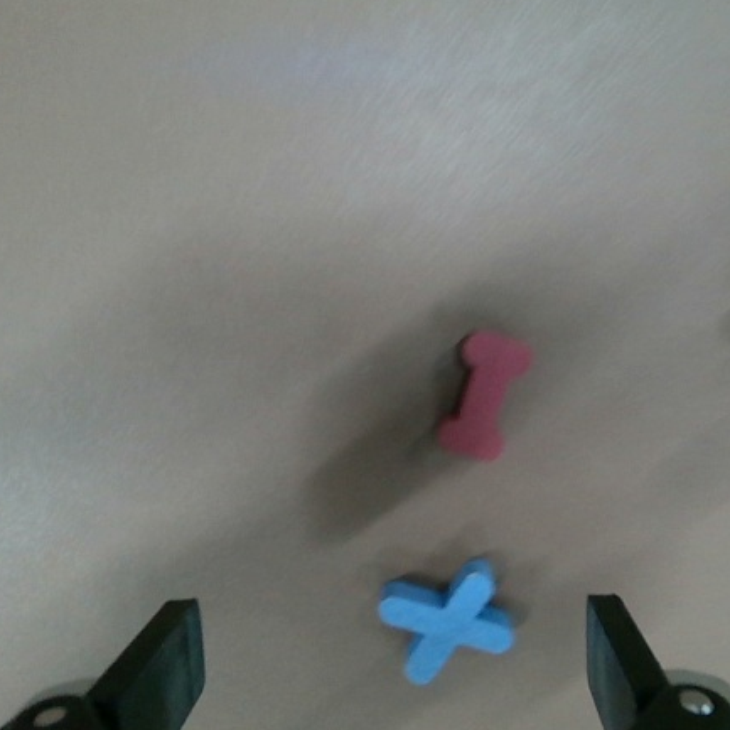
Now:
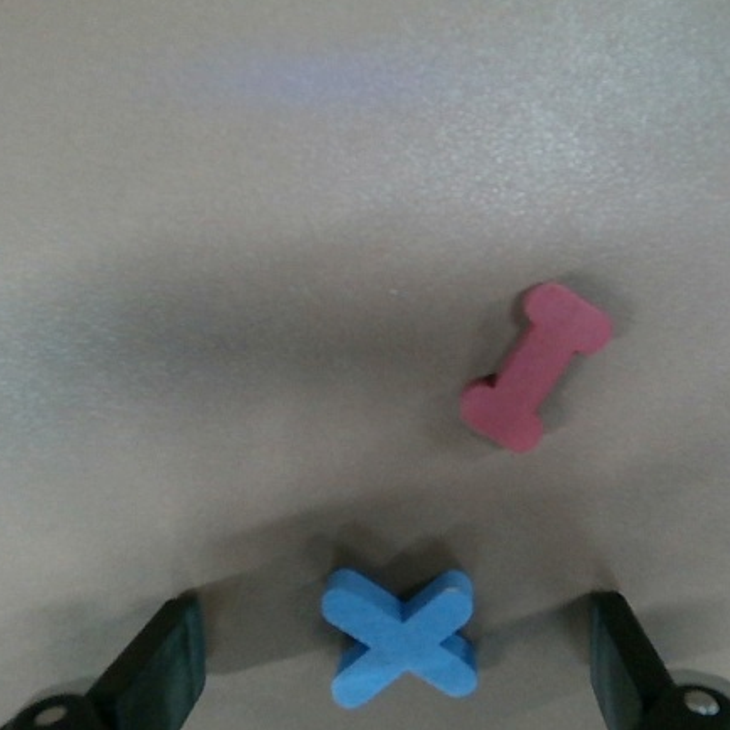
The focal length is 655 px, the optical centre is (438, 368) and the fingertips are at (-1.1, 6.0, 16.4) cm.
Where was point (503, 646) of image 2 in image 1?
[524, 605]
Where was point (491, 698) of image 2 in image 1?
[526, 648]
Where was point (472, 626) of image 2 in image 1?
[497, 596]
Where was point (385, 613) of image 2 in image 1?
[428, 606]
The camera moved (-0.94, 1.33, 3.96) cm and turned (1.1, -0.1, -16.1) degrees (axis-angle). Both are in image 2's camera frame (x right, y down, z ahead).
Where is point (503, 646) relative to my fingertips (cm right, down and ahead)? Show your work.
Same point in image 1: (524, 605)
Lens distortion: small
Corrected for the turn = (524, 605) rotated by (-1.1, 0.1, 16.1) degrees = (454, 634)
Disparity in x = 454 - 503 = -49 px
Pixels from centre = 454 - 438 = 16 px
Depth = (focal length * move right - pixels from centre * move ahead) / disparity = (655 * (-0.94) - 16 * 3.96) / (-49) = (-615.7 - 63.36) / (-49) = -679.06 / (-49) = 13.9 cm
Right of the camera = (x - centre x) * depth / focal length = (503 - 438) * 13.9 / 655 = 1.4 cm
Down from the camera = (y - centre y) * depth / focal length = (646 - 368) * 13.9 / 655 = 5.9 cm
Offset = (right, down, depth) - fingertips = (1.4, 5.9, 13.9) - (-1.1, 6.0, 16.4) = (2.5, -0.1, -2.5) cm
Is that point where the fingertips would close? maybe
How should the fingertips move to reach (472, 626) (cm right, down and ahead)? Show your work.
Same point in image 1: (497, 596)
Lens distortion: small
Corrected for the turn = (497, 596) rotated by (-1.1, 0.1, 16.1) degrees = (431, 618)
Disparity in x = 431 - 472 = -41 px
Pixels from centre = 431 - 438 = -7 px
Depth = (focal length * move right - pixels from centre * move ahead) / disparity = (655 * (-0.94) - (-7) * 3.96) / (-41) = (-615.7 - (-27.72)) / (-41) = -587.98 / (-41) = 14.3 cm
Right of the camera = (x - centre x) * depth / focal length = (472 - 438) * 14.3 / 655 = 0.7 cm
Down from the camera = (y - centre y) * depth / focal length = (626 - 368) * 14.3 / 655 = 5.6 cm
Offset = (right, down, depth) - fingertips = (0.7, 5.6, 14.3) - (-1.1, 6.0, 16.4) = (1.8, -0.4, -2.1) cm
Is that point where the fingertips would close? yes
